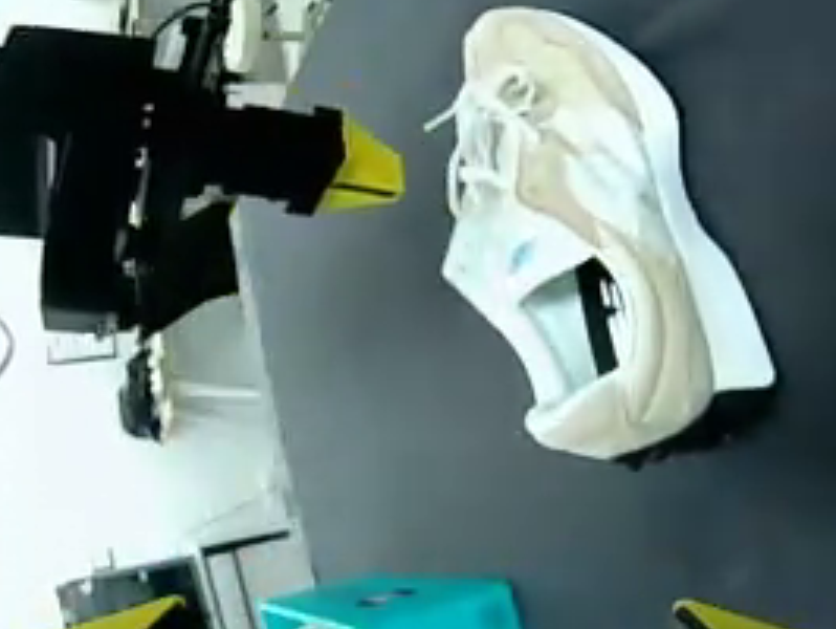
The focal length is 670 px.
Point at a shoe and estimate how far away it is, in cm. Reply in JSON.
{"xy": [614, 268], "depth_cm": 28.8}
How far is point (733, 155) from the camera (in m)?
0.30
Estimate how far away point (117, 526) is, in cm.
289.5
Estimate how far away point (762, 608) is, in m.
0.32
